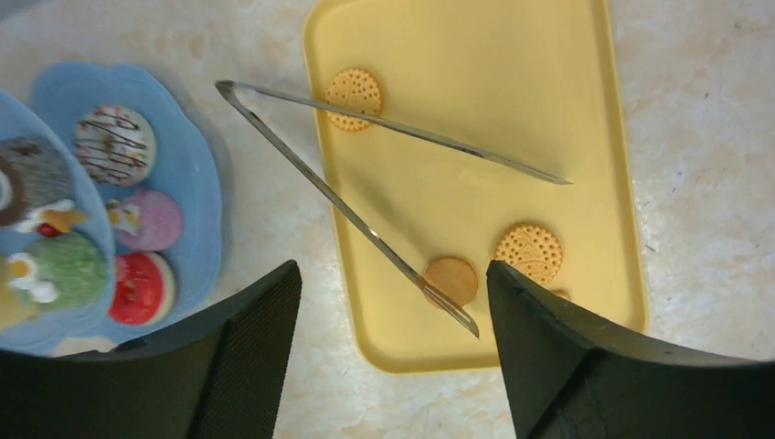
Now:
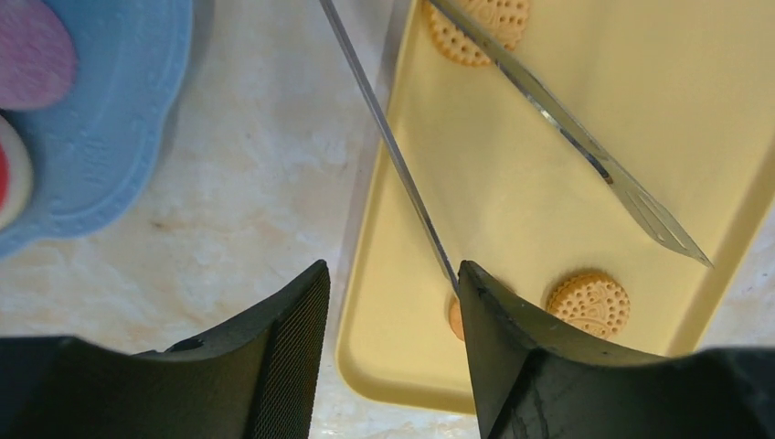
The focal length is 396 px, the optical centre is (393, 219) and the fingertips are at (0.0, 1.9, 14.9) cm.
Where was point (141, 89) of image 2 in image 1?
[208, 215]
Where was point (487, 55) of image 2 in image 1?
[365, 120]
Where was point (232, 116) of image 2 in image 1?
[254, 212]
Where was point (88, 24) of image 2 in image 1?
[182, 194]
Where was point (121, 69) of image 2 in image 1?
[199, 210]
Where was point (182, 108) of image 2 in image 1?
[231, 218]
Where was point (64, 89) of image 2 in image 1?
[178, 230]
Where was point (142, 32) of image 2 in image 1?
[202, 187]
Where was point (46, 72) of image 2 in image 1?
[169, 224]
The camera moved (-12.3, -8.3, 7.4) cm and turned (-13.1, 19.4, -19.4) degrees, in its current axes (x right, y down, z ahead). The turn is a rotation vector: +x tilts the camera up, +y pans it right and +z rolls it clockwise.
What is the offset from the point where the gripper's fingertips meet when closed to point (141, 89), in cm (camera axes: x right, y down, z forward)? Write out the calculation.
Same point in image 1: (208, 215)
Lens distortion: small
Corrected for the turn = (208, 215) rotated by (13.1, -19.4, 19.4) degrees = (25, -1)
Parallax in x = 25 - 141 = -116 px
Pixels from centre = 25 - 393 = -368 px
Depth = (focal length * move right - pixels from centre * move ahead) / parallax = (396 * (-12.3) - (-368) * 7.4) / (-116) = (-4870.8 - (-2723.2)) / (-116) = -2147.6 / (-116) = 18.5 cm
Right of the camera ~ -12.0 cm
Down from the camera ~ -6.2 cm
From the fingertips = (right, down, depth) - fingertips = (-12.0, -6.2, 18.5) - (0.0, 1.9, 14.9) = (-12.0, -8.1, 3.6) cm
Would closing now pinch that exact spot? no
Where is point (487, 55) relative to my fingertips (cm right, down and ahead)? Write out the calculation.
Same point in image 1: (365, 120)
Lens distortion: small
Corrected for the turn = (365, 120) rotated by (13.1, -19.4, 19.4) degrees = (273, -24)
Parallax in x = 273 - 487 = -214 px
Pixels from centre = 273 - 393 = -120 px
Depth = (focal length * move right - pixels from centre * move ahead) / parallax = (396 * (-12.3) - (-120) * 7.4) / (-214) = (-4870.8 - (-888)) / (-214) = -3982.8 / (-214) = 18.6 cm
Right of the camera = (x - centre x) * depth / focal length = (487 - 393) * 18.6 / 396 = 4.4 cm
Down from the camera = (y - centre y) * depth / focal length = (55 - 219) * 18.6 / 396 = -7.7 cm
From the fingertips = (right, down, depth) - fingertips = (4.4, -7.7, 18.6) - (0.0, 1.9, 14.9) = (4.4, -9.6, 3.7) cm
Would closing now pinch that exact spot? no
